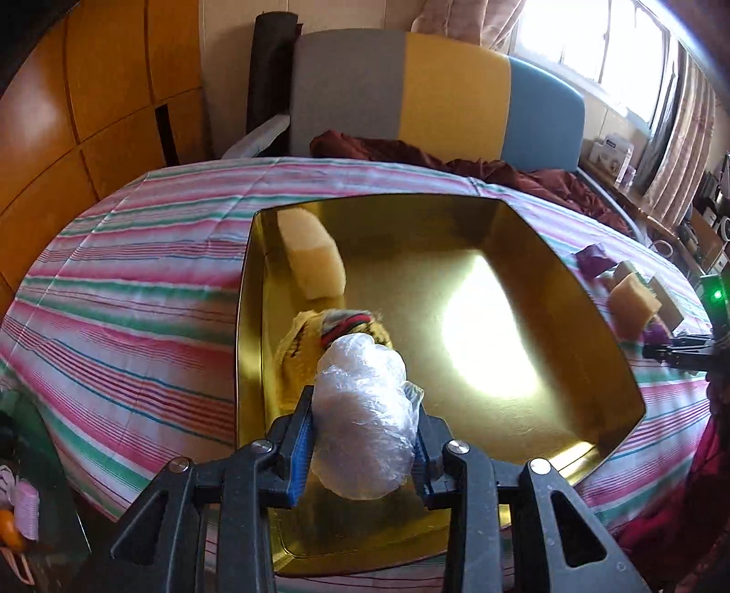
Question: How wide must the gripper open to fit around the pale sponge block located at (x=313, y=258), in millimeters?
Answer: 38 mm

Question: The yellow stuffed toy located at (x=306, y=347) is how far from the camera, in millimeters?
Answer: 152 mm

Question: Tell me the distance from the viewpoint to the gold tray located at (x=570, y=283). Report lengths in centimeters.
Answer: 20.2 cm

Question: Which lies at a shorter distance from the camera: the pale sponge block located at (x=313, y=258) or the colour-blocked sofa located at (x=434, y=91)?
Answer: The pale sponge block

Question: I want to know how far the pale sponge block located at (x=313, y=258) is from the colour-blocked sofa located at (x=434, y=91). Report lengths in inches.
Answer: 35.0 in

